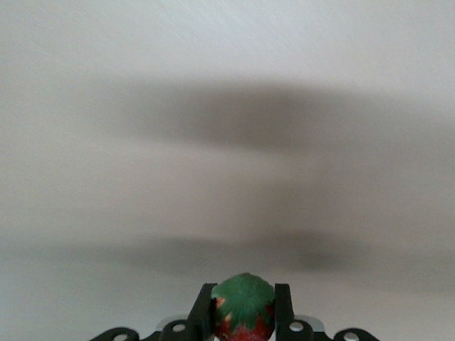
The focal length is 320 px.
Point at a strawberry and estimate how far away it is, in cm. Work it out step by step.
Location: (244, 297)
Opposite edges: (216, 313), (273, 313)
Size in the image = 273 - 216 = 57 px
Physical size ≈ 2.5 cm
Distance from the camera = focal length × physical size / size in the image = 320 × 2.5 / 57 = 14.0 cm
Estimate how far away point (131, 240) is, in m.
0.20
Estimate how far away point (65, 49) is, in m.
0.16
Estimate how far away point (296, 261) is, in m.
0.21
